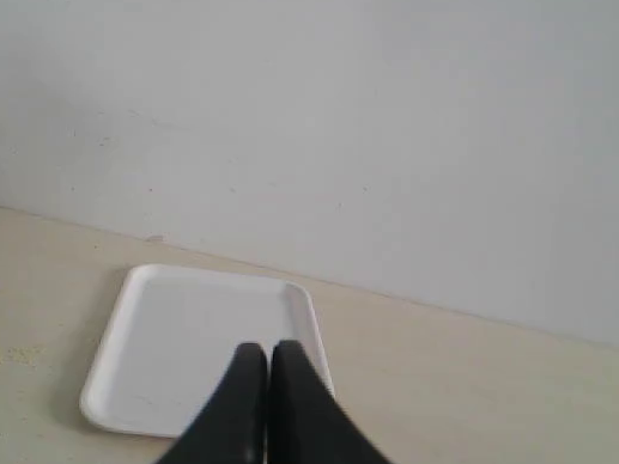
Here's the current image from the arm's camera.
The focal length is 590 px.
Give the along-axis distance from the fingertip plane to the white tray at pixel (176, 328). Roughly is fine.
15 in
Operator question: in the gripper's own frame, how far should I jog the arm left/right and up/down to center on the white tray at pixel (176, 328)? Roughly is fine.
Left by 3 in and down by 8 in
